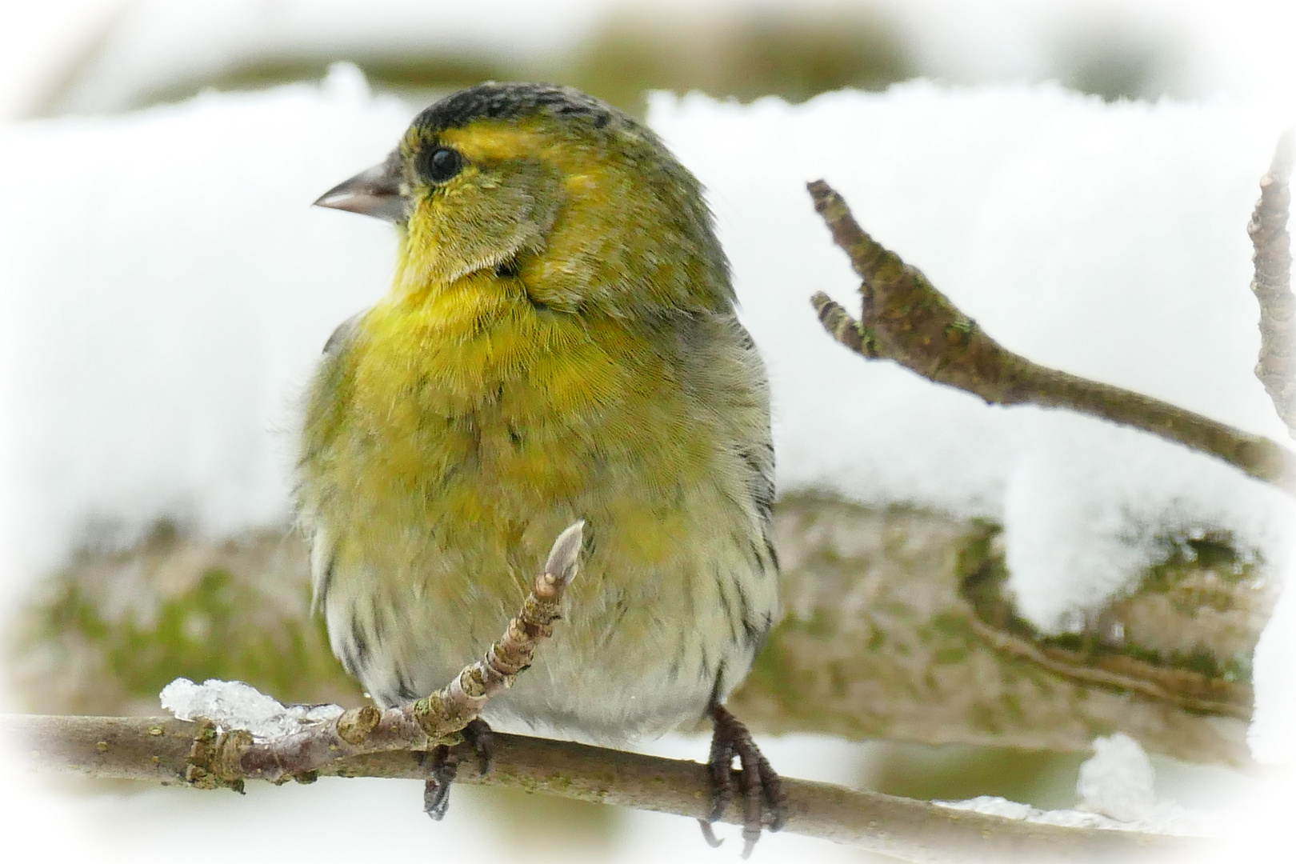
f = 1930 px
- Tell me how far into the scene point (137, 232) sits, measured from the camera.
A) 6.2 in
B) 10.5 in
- B) 10.5 in
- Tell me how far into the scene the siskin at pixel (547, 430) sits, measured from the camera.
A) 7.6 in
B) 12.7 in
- A) 7.6 in
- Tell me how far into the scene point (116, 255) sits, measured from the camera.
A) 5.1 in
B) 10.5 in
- B) 10.5 in
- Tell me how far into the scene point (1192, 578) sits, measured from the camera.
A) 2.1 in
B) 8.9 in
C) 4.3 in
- B) 8.9 in
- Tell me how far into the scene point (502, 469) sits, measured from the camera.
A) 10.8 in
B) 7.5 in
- B) 7.5 in
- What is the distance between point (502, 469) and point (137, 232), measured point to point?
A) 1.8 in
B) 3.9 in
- B) 3.9 in
